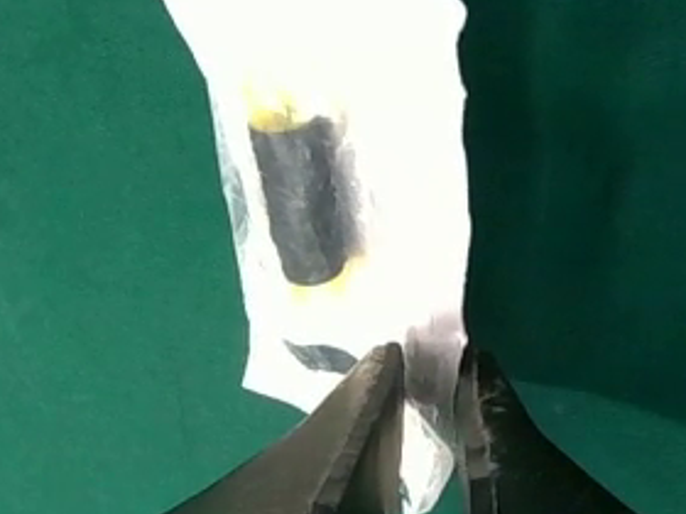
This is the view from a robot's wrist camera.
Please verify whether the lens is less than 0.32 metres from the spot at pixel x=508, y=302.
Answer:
Yes.
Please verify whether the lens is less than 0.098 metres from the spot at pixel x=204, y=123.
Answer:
No.
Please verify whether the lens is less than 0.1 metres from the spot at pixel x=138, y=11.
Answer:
No.
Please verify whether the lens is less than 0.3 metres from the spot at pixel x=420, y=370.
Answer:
Yes.
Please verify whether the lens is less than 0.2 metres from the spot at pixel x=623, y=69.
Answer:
Yes.
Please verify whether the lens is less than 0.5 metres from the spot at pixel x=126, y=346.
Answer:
Yes.
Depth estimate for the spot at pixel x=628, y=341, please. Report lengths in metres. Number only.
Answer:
0.137
